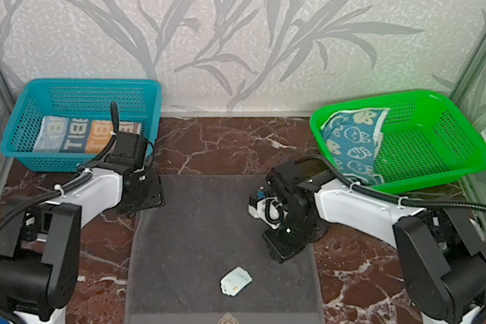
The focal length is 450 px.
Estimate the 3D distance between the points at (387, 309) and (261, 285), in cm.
25.4
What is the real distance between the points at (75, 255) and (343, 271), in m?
0.602
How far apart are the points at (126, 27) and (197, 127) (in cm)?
31.6
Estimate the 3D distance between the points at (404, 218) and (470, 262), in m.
0.092
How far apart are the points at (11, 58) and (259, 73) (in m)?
0.629
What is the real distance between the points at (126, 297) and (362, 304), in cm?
47.3
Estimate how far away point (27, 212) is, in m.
0.577
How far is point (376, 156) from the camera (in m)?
1.135
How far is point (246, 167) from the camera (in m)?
1.128
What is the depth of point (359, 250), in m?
0.984
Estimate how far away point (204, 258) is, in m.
0.956
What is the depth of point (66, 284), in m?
0.548
